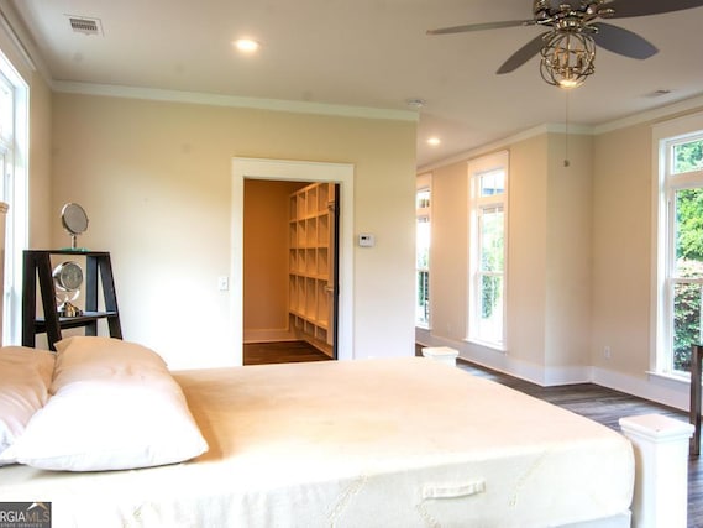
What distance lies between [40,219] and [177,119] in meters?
1.32

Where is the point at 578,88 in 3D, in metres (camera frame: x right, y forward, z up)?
(1.84, 4.43, 1.42)

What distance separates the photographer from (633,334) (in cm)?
533

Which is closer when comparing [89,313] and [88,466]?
[88,466]

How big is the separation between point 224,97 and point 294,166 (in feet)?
2.66

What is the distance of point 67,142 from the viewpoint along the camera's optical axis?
14.6 ft

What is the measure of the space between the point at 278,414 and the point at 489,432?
727mm

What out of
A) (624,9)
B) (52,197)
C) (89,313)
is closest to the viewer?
(624,9)

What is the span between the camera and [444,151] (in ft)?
22.9

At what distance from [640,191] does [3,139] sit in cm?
520

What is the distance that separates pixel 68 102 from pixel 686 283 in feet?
17.8

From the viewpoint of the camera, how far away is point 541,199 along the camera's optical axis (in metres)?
5.71

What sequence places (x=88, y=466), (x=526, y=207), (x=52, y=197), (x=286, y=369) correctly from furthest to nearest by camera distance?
1. (x=526, y=207)
2. (x=52, y=197)
3. (x=286, y=369)
4. (x=88, y=466)

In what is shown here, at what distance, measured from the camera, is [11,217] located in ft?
12.1

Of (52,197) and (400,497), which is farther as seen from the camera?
(52,197)

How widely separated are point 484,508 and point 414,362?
4.71ft

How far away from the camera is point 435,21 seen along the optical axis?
316 centimetres

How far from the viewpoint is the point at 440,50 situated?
141 inches

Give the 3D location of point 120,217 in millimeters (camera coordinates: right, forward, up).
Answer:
(-1862, 4531, 379)

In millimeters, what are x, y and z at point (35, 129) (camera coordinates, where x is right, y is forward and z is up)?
(-2176, 3886, 927)

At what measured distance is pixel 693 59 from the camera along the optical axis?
370 centimetres

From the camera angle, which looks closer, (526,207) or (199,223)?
(199,223)

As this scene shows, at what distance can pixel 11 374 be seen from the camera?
177 centimetres
